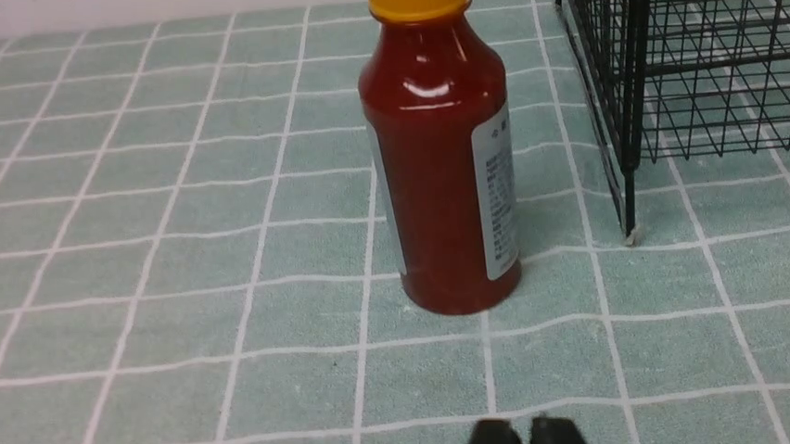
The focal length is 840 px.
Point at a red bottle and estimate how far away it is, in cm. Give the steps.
Position in the image: (441, 150)
Edges: (368, 125), (508, 114)
Apparent size = √((508 - 368)² + (125 - 114)²) = 140 px
True size ≈ 4.6 cm
Depth = focal length × true size / apparent size = 840 × 4.6 / 140 = 27.6 cm
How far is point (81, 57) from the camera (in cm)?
51.4
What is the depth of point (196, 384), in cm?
30.9
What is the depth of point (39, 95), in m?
0.480
